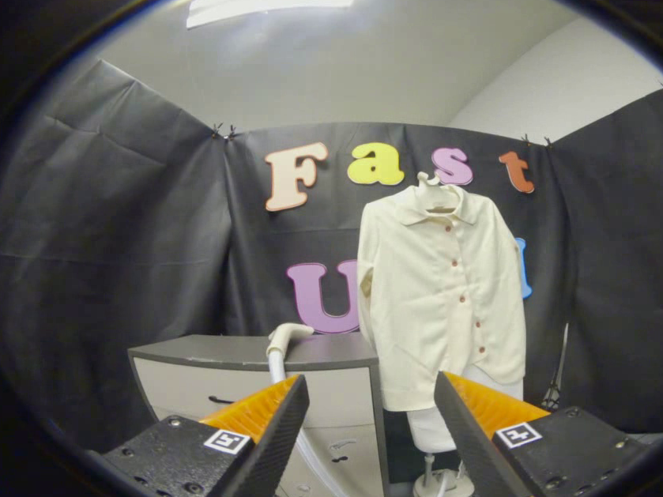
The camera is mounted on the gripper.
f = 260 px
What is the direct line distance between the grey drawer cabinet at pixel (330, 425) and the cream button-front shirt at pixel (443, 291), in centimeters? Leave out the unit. 40.4
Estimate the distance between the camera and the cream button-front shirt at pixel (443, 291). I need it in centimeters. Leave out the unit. 53.3
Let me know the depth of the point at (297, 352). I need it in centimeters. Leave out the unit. 44.3
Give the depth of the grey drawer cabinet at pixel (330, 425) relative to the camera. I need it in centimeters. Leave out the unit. 36.3
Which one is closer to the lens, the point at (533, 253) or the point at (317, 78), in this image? point at (533, 253)
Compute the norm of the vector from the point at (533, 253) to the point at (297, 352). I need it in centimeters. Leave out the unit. 108.4
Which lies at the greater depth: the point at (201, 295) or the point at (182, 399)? point at (201, 295)
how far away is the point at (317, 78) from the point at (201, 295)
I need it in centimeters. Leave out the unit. 166.2
